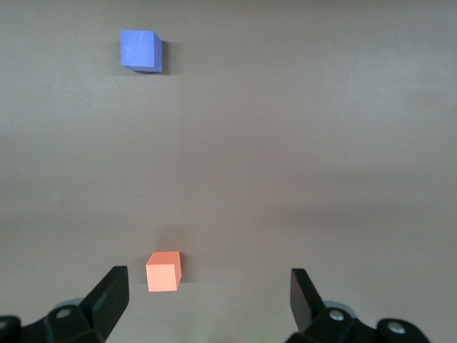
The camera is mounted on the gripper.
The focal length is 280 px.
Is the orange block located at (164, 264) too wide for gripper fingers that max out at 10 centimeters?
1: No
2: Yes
1: No
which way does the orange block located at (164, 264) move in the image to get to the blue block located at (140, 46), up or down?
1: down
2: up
2: up
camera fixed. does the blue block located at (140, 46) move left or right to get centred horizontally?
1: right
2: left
1: right
